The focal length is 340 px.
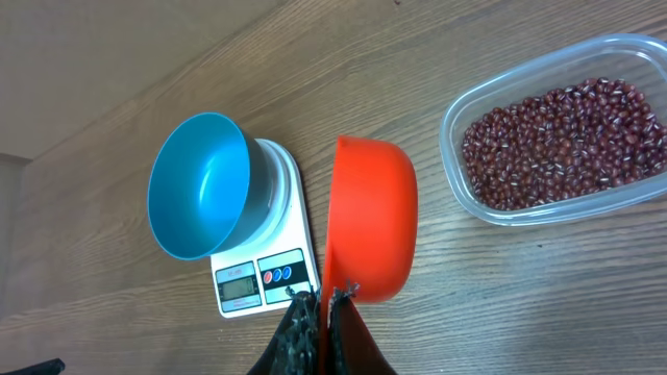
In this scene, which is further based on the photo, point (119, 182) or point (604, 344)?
point (119, 182)

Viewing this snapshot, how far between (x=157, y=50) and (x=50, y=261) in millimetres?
512

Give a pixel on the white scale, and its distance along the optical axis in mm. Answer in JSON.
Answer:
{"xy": [262, 273], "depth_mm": 410}

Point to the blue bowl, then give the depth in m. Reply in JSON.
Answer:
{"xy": [199, 185], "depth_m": 0.451}

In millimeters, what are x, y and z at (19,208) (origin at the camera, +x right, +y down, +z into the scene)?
(-777, 58, 836)

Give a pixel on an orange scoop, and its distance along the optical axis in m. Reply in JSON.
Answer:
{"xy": [370, 220], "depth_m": 0.092}

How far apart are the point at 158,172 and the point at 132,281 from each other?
0.26 m

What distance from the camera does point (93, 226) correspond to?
2.144 ft

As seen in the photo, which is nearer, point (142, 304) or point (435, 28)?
point (435, 28)

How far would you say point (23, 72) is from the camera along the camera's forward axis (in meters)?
0.58

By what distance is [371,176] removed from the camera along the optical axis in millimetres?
95

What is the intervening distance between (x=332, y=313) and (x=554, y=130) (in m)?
0.27

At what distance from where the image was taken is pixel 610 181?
241 millimetres

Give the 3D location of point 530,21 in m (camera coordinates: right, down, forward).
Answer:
(0.199, -0.164, 0.333)

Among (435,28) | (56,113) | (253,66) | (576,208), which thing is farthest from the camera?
(56,113)

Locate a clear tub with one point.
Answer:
(625, 198)

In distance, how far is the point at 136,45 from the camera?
1.809ft

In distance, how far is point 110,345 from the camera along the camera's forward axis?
1.832ft

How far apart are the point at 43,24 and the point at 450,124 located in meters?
0.59

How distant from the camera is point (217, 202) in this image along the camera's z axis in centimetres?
44.2

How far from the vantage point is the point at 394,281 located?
0.313ft
